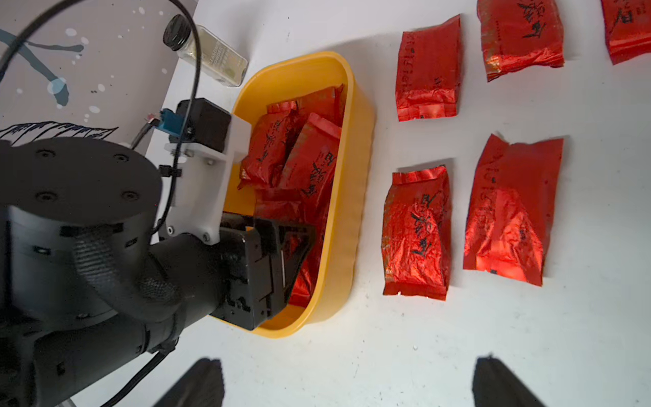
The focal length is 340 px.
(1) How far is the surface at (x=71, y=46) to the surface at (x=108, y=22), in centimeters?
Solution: Approx. 7.2 cm
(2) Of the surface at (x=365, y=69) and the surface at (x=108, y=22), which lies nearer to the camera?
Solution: The surface at (x=365, y=69)
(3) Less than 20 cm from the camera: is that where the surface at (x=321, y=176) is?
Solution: No
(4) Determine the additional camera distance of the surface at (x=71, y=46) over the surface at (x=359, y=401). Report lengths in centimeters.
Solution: Approx. 27.8 cm
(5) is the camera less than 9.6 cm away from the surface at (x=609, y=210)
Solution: No
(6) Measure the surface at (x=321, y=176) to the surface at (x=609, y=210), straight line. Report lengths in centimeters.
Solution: Approx. 22.9 cm
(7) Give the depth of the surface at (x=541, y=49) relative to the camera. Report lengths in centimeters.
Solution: Approx. 24.7 cm
